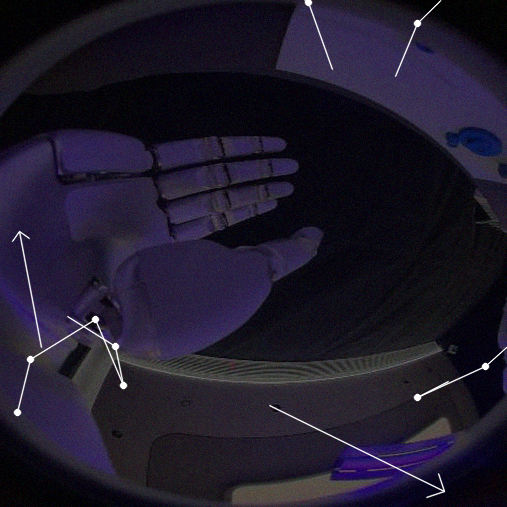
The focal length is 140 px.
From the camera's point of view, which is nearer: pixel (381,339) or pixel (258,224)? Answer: Pixel (258,224) is closer.
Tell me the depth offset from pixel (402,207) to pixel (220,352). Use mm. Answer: Pixel (220,352) is 568 millimeters farther back.
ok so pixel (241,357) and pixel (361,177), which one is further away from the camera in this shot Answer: I'd go with pixel (241,357).
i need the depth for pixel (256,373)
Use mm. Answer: 1141 millimeters from the camera.
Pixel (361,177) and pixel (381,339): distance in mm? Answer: I'd say 1382 millimeters.
